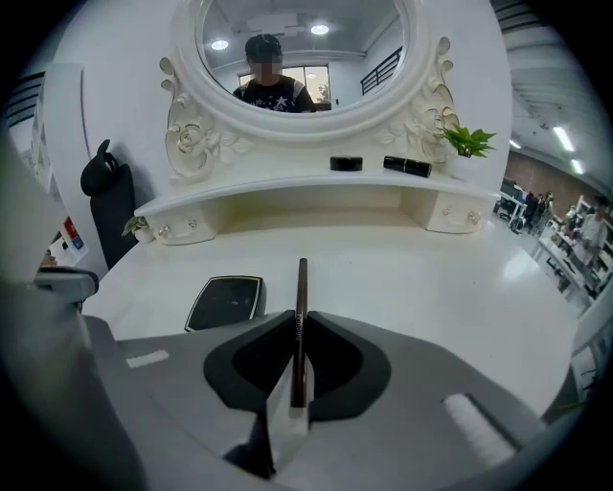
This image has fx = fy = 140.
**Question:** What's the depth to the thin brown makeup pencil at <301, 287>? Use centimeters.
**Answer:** Somewhere near 13.8 cm.

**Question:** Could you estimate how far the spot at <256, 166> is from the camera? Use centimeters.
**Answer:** Maybe 26.4 cm.

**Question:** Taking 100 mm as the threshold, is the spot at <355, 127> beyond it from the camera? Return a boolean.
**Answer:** True

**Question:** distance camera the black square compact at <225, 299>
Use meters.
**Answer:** It's 0.117 m away.

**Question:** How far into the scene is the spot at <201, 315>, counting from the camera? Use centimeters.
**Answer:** Looks like 10.3 cm.

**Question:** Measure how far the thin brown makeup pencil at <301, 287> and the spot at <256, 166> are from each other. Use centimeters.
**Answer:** Best guess: 25.1 cm.

